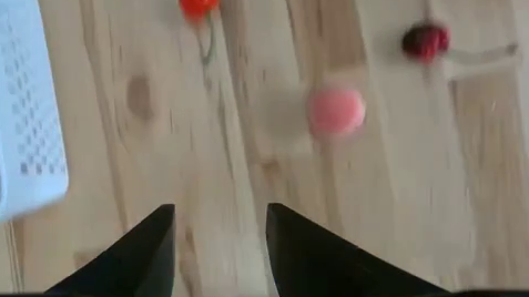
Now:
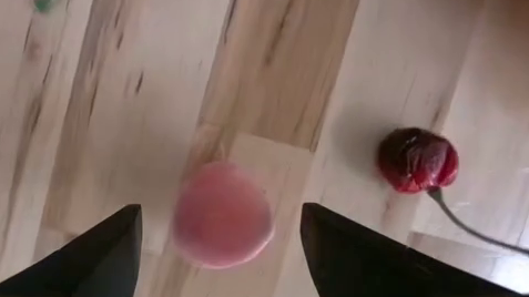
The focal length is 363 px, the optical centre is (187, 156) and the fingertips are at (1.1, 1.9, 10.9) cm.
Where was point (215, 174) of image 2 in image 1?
[321, 95]
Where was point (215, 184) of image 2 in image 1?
[323, 98]
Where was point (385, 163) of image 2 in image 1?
[411, 51]
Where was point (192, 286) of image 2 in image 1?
[337, 158]
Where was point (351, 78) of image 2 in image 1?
[368, 19]
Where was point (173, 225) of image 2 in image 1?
[312, 129]
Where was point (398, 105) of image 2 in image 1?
[401, 19]
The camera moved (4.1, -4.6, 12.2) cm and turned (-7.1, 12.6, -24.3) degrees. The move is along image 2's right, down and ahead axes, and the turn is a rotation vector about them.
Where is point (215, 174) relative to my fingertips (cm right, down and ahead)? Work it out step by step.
Match in image 1: (321, 95)
Lens distortion: small
Corrected for the turn = (321, 95) rotated by (7.1, -12.6, 24.3) degrees = (261, 96)
Disparity in y = 96 - 174 = -78 px
Pixels from centre = 96 - 156 = -60 px
Depth = (focal length * move down - pixels from centre * move ahead) / disparity = (363 * (-4.6) - (-60) * 12.2) / (-78) = (-1669.8 - (-732)) / (-78) = -937.8 / (-78) = 12.0 cm
Right of the camera = (x - centre x) * depth / focal length = (215 - 187) * 12.0 / 363 = 0.9 cm
Down from the camera = (y - centre y) * depth / focal length = (174 - 156) * 12.0 / 363 = 0.6 cm
Offset = (right, down, depth) - fingertips = (0.9, 0.6, 12.0) - (1.1, 1.9, 10.9) = (-0.2, -1.3, 1.1) cm
Is that point where the fingertips would close? maybe
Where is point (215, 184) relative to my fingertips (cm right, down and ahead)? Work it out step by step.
Match in image 1: (323, 98)
Lens distortion: small
Corrected for the turn = (323, 98) rotated by (7.1, -12.6, 24.3) degrees = (261, 100)
Disparity in y = 100 - 184 = -84 px
Pixels from centre = 100 - 156 = -56 px
Depth = (focal length * move down - pixels from centre * move ahead) / disparity = (363 * (-4.6) - (-56) * 12.2) / (-84) = (-1669.8 - (-683.2)) / (-84) = -986.6 / (-84) = 11.7 cm
Right of the camera = (x - centre x) * depth / focal length = (215 - 187) * 11.7 / 363 = 0.9 cm
Down from the camera = (y - centre y) * depth / focal length = (184 - 156) * 11.7 / 363 = 0.9 cm
Offset = (right, down, depth) - fingertips = (0.9, 0.9, 11.7) - (1.1, 1.9, 10.9) = (-0.2, -1.0, 0.8) cm
Is that point where the fingertips would close? maybe
